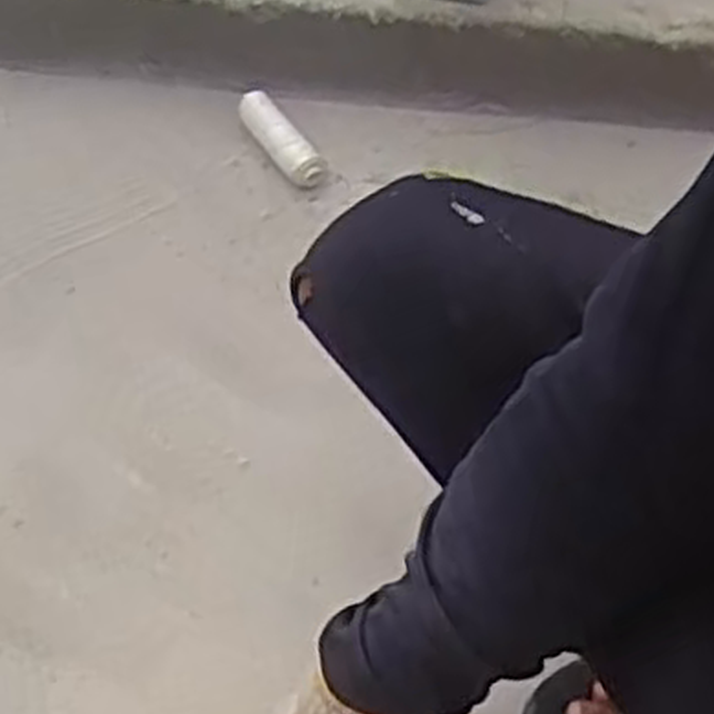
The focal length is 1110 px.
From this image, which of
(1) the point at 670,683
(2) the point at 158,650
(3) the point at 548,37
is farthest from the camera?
(3) the point at 548,37

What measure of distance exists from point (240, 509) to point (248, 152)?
0.32m

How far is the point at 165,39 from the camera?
944mm

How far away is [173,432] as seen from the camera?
0.82 metres

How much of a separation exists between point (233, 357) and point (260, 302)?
51mm

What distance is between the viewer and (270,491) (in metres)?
0.79

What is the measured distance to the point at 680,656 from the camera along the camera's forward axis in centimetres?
45.3

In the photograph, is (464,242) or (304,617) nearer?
(464,242)

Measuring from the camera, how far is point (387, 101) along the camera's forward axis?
0.97 meters

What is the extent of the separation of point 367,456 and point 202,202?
0.27 m

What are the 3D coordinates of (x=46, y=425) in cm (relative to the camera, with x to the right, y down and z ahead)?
(-22.8, 5.1, 81.3)

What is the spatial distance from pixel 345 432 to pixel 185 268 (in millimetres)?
196

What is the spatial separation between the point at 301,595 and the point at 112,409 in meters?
0.20

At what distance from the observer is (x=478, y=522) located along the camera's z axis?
44.6 centimetres

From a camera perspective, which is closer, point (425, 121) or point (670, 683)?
point (670, 683)

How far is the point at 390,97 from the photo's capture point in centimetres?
97.1

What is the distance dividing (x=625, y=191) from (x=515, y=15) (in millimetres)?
173

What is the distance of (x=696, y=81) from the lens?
36.55 inches

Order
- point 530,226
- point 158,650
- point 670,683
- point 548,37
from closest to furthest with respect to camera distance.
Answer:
point 670,683 < point 530,226 < point 158,650 < point 548,37

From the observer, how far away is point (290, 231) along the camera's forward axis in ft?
2.98

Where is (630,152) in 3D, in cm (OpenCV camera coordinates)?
(23.0, -17.2, 94.1)

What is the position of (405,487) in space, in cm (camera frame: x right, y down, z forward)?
(3.3, 9.1, 78.4)

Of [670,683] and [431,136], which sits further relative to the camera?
[431,136]
